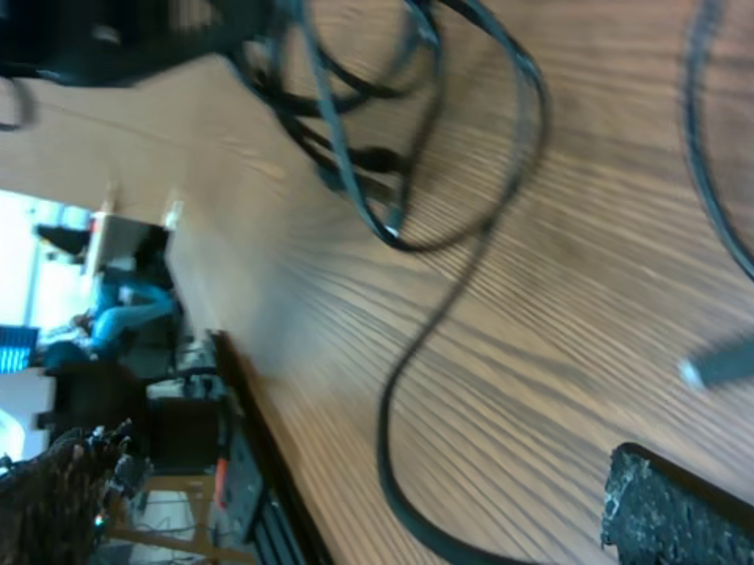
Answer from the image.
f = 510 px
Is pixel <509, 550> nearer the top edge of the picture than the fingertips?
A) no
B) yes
A)
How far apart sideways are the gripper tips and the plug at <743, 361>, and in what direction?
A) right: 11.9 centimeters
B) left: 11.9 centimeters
A)
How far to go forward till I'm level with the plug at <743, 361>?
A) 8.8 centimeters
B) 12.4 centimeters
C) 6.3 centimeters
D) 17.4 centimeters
C)
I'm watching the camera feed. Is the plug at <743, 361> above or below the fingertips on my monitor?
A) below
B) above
B)
